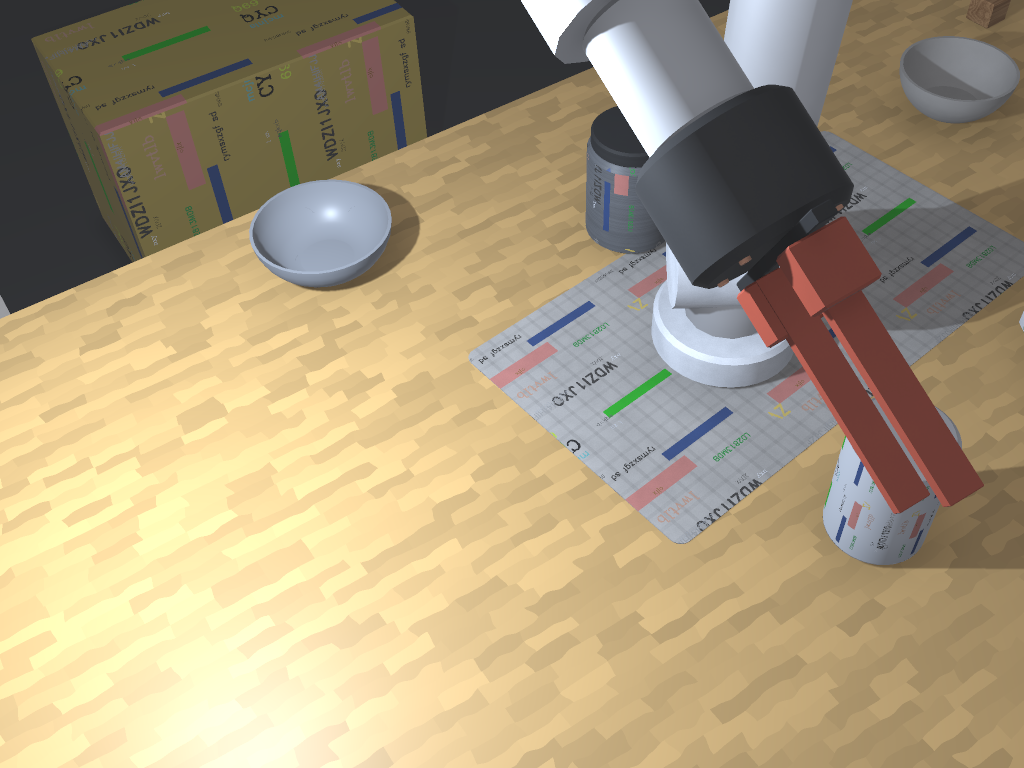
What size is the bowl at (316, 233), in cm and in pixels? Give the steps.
Actual span ≈ 12.7 cm
Opposite edges: (249, 233), (390, 233)
Apparent span = 390 − 249 = 141 px
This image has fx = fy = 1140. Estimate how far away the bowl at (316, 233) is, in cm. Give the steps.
Distance from the camera = focal length × actual span / apparent span = 1140 × 12.7 / 141 = 102.7 cm
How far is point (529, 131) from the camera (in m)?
1.17
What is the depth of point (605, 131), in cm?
98.0
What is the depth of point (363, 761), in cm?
73.8
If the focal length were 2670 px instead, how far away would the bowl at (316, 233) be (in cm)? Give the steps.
Distance from the camera = focal length × actual span / apparent span = 2670 × 12.7 / 141 = 240.5 cm
